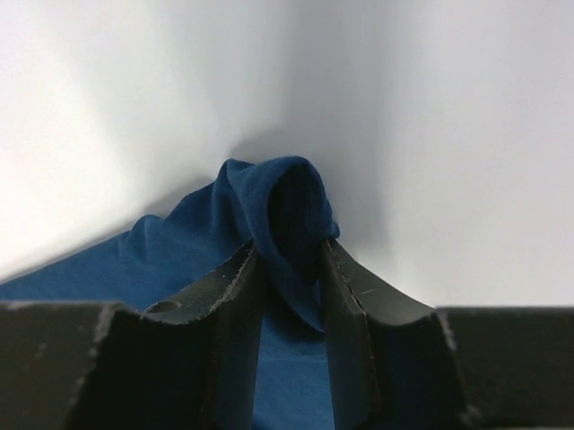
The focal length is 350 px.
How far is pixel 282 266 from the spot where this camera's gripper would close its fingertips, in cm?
1.1

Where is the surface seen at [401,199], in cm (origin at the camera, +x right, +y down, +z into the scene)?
(4.4, -0.7, 13.9)

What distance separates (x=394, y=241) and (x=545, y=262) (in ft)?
0.192

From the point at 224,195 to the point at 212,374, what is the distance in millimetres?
100

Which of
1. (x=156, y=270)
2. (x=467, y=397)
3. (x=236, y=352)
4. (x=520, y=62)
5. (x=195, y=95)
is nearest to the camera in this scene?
(x=467, y=397)

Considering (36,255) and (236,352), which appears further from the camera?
(36,255)

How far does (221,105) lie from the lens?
139 mm

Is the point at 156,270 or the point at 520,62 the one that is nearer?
the point at 520,62

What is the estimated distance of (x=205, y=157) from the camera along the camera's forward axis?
15.2 centimetres

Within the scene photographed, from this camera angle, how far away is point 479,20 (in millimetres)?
108

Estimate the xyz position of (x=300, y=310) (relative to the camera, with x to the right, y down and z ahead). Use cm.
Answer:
(0.4, 3.8, 14.4)

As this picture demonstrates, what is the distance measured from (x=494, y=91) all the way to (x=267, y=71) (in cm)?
7.9

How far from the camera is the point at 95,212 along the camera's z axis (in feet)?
0.590

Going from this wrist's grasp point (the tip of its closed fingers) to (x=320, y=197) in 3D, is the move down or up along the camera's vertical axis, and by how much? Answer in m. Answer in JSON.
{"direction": "up", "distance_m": 0.025}

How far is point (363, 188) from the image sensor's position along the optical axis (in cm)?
14.1

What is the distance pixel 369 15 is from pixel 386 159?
0.049m

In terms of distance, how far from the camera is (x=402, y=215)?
0.142m

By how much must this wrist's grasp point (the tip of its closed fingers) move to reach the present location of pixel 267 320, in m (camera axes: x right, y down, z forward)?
(-0.009, 0.028, 0.004)

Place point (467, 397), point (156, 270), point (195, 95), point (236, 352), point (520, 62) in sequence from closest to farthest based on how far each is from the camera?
1. point (467, 397)
2. point (236, 352)
3. point (520, 62)
4. point (195, 95)
5. point (156, 270)

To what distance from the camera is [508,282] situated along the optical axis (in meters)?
0.144

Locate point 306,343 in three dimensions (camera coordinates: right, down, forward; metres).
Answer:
(0.007, 0.056, 0.156)

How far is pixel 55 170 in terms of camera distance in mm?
173

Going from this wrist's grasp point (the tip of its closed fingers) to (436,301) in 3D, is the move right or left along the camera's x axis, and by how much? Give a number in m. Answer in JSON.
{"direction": "right", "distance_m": 0.066}

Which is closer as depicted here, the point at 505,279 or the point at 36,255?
the point at 505,279

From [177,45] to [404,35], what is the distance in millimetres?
83

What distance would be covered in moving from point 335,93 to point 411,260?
0.249 feet

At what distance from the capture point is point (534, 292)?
0.143 metres
